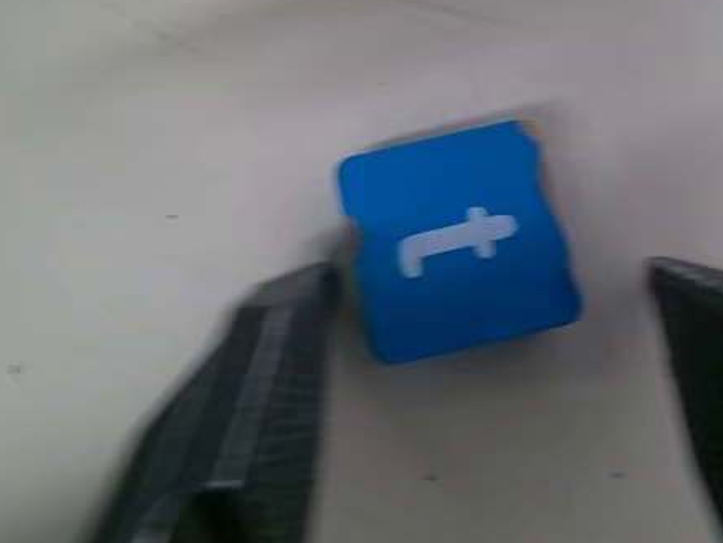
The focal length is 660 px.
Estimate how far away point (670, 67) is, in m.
0.110
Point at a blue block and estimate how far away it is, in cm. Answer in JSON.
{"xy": [464, 254], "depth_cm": 9.9}
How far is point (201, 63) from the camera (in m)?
0.107
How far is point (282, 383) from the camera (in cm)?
7.3
